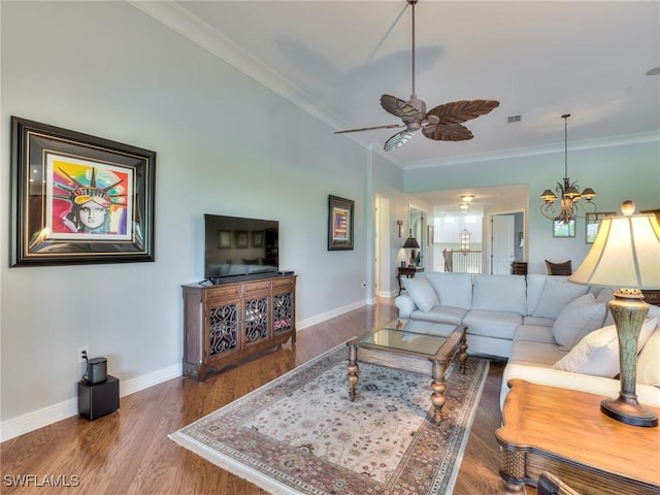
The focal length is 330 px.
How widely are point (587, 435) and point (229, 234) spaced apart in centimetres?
313

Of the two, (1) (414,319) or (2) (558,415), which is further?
(1) (414,319)

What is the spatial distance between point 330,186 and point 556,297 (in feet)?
11.4

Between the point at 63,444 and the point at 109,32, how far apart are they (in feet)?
9.77

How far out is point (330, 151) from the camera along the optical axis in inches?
217

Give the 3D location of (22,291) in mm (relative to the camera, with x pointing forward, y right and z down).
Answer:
(2203, -2028, 289)

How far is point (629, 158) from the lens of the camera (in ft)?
20.1

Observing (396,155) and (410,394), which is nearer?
(410,394)

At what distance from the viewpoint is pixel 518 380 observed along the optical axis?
1677 millimetres

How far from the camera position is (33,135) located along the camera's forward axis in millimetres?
2209

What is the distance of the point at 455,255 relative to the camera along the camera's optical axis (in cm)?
1372

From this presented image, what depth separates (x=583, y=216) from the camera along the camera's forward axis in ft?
21.4

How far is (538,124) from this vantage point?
5555mm

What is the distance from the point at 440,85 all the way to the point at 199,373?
4273 mm

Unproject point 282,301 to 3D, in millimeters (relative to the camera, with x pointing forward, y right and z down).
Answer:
(3963, -568, 641)

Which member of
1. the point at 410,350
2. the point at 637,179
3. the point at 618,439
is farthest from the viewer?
the point at 637,179

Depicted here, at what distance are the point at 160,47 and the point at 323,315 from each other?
397cm

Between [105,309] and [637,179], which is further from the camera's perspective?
[637,179]

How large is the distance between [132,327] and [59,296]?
24.0 inches

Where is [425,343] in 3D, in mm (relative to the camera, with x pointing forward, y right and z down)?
(2768, 789, 798)

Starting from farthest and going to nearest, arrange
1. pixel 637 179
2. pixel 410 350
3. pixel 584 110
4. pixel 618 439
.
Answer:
pixel 637 179, pixel 584 110, pixel 410 350, pixel 618 439

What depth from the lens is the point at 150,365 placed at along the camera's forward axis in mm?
2959

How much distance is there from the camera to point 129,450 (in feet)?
6.66
